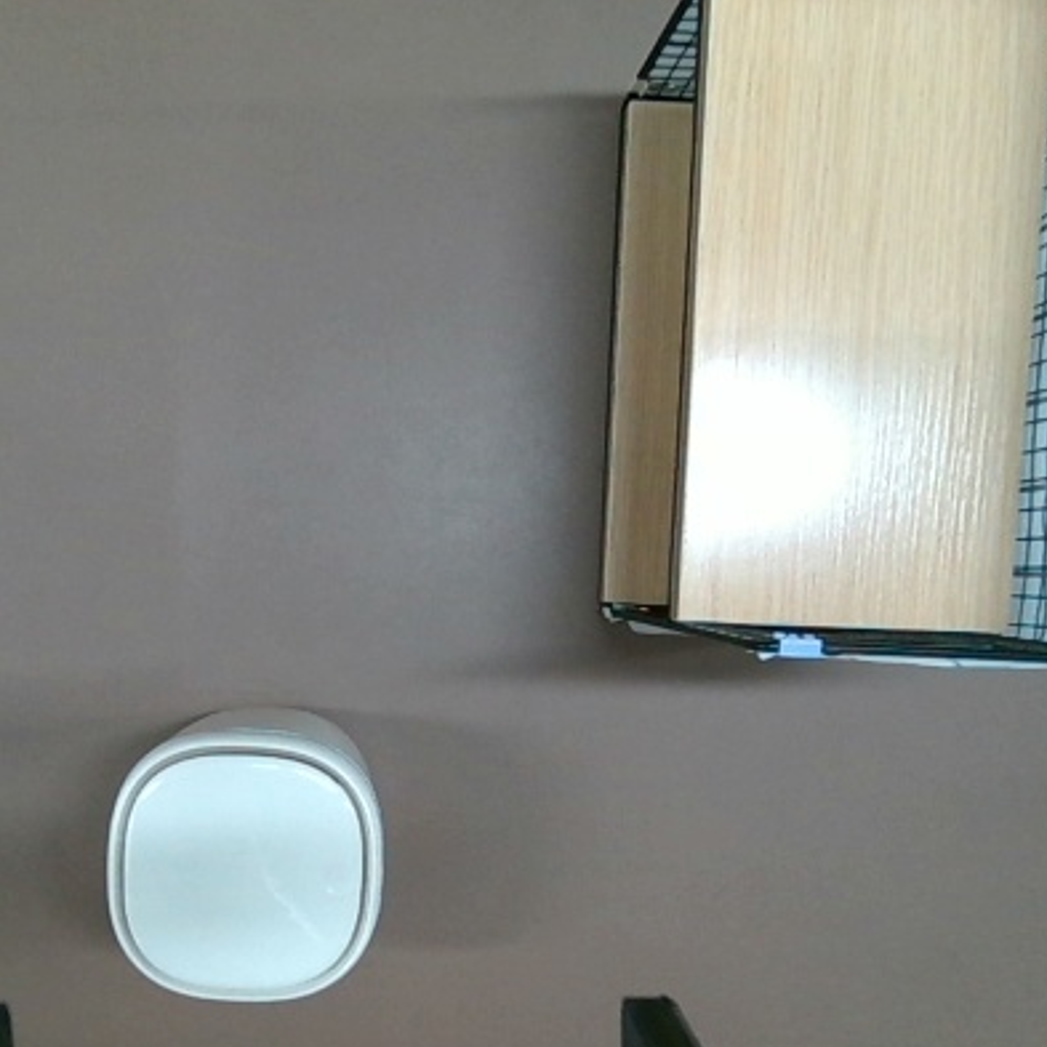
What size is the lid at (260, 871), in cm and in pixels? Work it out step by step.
Actual span ~ 12.7 cm
Edge pixels: (110, 871), (374, 871)
Span in pixels = 374 - 110 = 264 px
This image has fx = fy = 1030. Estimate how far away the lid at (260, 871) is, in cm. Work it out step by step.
Depth = focal length * actual span / span in pixels = 1030 * 12.7 / 264 = 49.5 cm
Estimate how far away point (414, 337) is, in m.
0.612
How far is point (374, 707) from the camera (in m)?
0.629
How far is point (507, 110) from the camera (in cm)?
60.3
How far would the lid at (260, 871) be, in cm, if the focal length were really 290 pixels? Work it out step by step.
Depth = focal length * actual span / span in pixels = 290 * 12.7 / 264 = 14.0 cm
